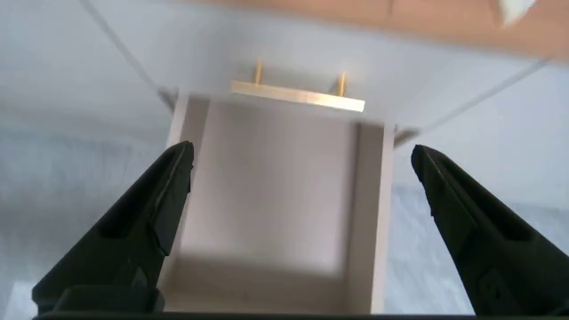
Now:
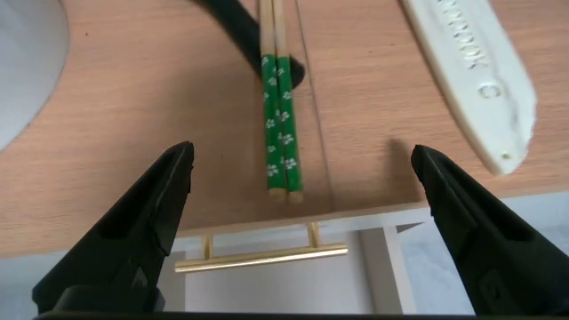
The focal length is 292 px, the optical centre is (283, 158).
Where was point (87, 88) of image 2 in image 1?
out of view
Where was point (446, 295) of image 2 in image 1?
[403, 234]
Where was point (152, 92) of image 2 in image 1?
out of view
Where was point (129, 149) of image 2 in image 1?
out of view
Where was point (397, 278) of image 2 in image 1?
[379, 174]
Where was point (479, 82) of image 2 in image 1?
out of view
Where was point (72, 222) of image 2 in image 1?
out of view
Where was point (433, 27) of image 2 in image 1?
out of view
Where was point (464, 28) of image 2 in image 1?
out of view
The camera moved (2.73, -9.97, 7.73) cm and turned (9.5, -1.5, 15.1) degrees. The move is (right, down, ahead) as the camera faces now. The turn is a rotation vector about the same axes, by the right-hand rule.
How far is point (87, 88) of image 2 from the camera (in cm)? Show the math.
In image 1: out of view, so can't triangulate
Estimated depth ≈ 16.7 cm
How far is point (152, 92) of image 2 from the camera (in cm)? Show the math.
In image 1: out of view, so can't triangulate
Estimated depth ≈ 16.3 cm
